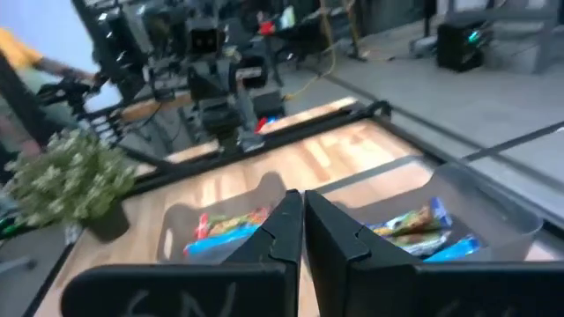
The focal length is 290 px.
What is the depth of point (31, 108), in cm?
57.1
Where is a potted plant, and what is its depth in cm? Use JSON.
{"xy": [67, 186], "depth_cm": 45.4}
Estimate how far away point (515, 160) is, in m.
1.743
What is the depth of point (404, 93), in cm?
308.2
